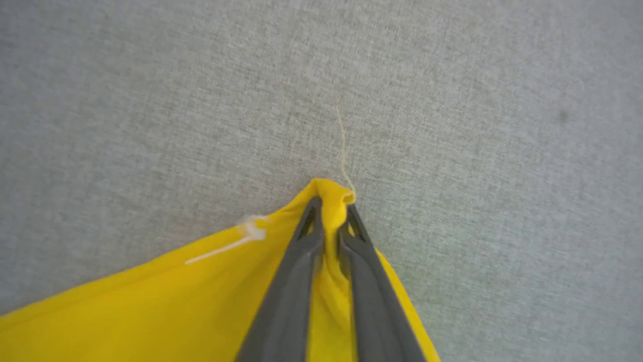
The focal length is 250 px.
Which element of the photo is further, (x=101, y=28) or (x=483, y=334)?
(x=483, y=334)

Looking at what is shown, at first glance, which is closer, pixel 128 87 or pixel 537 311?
pixel 128 87

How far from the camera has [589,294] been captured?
0.380 ft

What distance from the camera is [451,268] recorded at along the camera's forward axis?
0.338ft

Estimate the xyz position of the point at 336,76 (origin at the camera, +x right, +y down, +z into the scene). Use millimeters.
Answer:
(6, -40, 96)

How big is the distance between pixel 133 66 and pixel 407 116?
10.3cm

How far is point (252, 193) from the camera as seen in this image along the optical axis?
0.09 m

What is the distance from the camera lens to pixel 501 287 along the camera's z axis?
107mm

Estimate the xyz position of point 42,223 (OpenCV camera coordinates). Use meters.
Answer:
(-0.097, 0.015, 0.082)

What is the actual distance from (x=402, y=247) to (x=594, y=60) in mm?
138

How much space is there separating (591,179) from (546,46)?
68mm

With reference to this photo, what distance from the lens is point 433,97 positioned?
0.333 ft

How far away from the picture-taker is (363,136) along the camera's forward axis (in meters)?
0.10

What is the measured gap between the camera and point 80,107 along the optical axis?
83 millimetres

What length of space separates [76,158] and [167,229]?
4.0 cm

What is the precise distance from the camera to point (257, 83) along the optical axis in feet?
0.30

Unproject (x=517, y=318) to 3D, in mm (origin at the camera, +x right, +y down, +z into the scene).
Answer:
(90, 63, 109)

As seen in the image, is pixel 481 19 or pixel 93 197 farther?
pixel 481 19

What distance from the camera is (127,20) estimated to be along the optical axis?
3.33 inches

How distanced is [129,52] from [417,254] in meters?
0.13

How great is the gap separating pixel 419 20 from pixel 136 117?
4.56 inches
